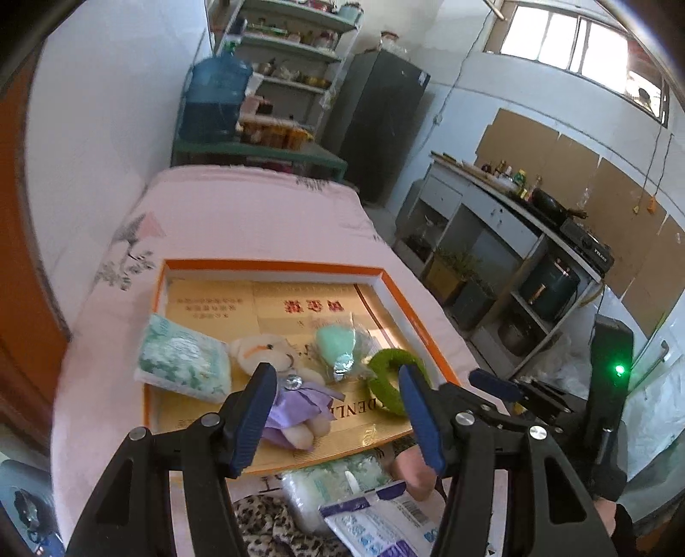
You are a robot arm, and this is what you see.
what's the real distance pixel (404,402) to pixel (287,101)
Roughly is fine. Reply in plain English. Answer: 2542 mm or so.
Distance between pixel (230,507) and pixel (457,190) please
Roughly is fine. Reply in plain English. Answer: I'd say 1593 mm.
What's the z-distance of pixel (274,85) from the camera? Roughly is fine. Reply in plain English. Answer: It's roughly 1654 mm from the lens.
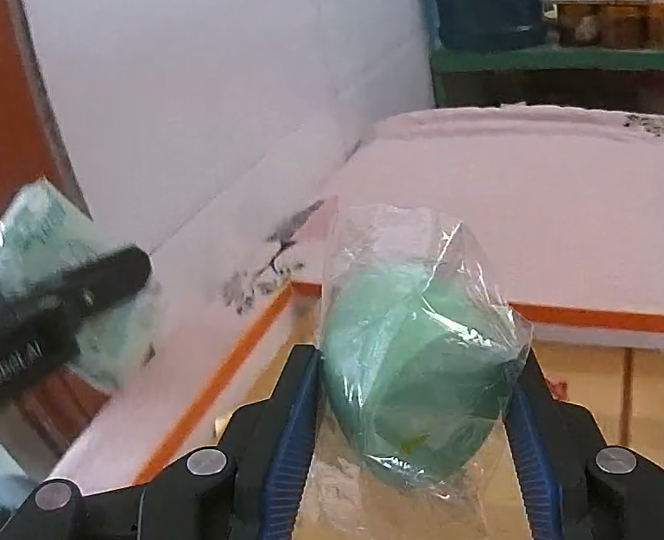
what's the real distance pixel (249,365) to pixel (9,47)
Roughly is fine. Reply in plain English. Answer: 286 mm or so.
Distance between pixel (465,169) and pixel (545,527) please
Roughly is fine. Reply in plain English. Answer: I'd say 569 mm.
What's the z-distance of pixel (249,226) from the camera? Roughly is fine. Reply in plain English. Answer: It's roughly 584 mm from the lens.
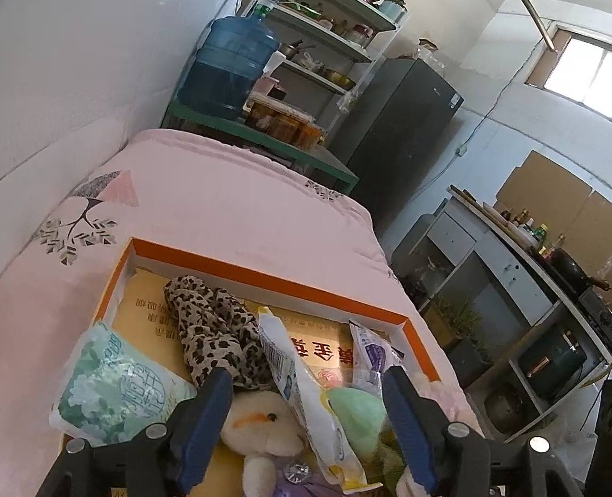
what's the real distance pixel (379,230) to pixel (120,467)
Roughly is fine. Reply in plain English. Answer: 2696 mm or so.
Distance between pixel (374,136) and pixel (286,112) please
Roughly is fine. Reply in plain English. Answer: I'd say 1219 mm.
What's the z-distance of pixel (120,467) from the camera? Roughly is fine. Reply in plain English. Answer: It's roughly 52 mm from the lens.
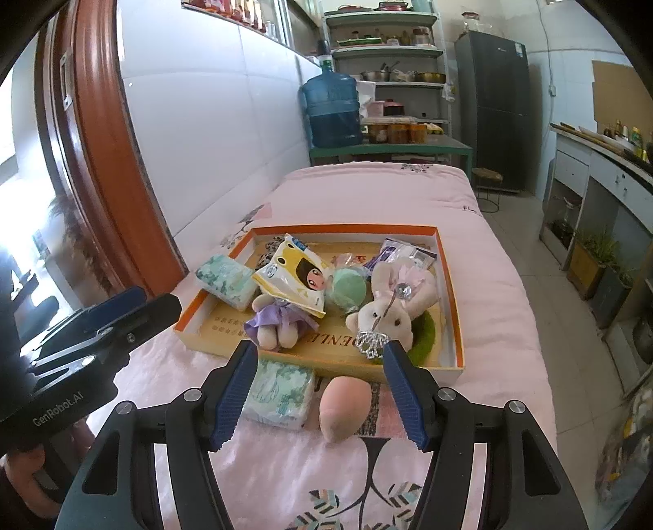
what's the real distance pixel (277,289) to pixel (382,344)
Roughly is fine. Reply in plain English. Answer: 112 mm or so.
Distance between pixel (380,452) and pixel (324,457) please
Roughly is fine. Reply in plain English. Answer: I'd say 45 mm.
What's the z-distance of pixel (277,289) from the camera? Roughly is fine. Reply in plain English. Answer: It's roughly 241 mm from the lens.
